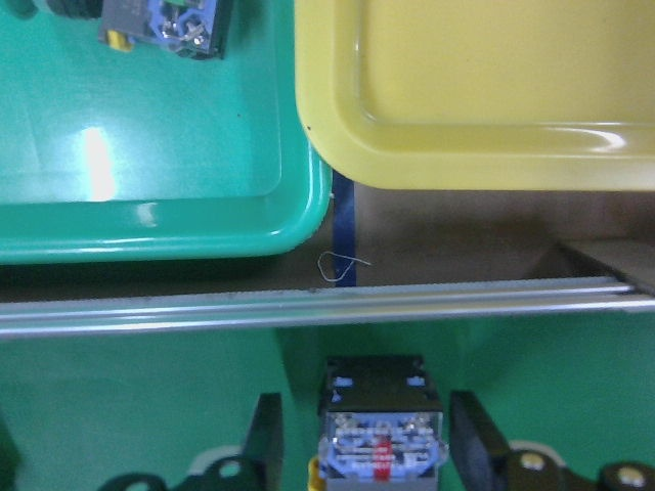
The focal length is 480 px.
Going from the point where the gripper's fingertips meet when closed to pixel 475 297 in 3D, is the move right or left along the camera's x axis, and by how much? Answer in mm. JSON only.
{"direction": "right", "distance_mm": 38}

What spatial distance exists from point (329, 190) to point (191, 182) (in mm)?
64

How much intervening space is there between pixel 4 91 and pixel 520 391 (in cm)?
26.0

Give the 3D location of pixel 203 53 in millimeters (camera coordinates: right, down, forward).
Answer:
(-49, -74, 183)

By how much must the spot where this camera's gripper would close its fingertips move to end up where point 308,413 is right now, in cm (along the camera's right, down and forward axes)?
(-2.1, 2.0, 5.9)

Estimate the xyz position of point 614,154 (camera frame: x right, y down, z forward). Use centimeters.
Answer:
(10.9, -3.5, 18.1)

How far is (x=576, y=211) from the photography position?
216mm

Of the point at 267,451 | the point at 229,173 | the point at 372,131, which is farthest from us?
the point at 229,173

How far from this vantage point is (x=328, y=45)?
0.550ft

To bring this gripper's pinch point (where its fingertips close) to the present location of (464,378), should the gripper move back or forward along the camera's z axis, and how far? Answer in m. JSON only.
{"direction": "forward", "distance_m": 0.057}

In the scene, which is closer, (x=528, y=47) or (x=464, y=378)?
(x=528, y=47)

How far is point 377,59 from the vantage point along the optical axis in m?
0.194

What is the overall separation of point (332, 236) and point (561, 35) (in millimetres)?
126

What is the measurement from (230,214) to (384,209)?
68mm

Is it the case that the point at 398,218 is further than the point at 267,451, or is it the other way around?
the point at 398,218

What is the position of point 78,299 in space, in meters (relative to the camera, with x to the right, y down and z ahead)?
(-0.118, 0.025, 0.224)

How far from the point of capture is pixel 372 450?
0.417ft

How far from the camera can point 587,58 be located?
0.195 metres

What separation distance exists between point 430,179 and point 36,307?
152 mm

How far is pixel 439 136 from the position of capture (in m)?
0.192

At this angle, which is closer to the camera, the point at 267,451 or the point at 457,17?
the point at 267,451

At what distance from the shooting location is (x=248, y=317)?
155 mm

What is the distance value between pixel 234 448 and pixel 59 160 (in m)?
0.152

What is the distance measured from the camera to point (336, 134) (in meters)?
0.176

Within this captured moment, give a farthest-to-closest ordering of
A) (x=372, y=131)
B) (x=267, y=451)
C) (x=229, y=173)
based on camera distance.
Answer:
(x=229, y=173) > (x=372, y=131) > (x=267, y=451)

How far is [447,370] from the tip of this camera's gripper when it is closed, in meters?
0.069

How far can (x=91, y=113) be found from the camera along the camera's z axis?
20.0cm
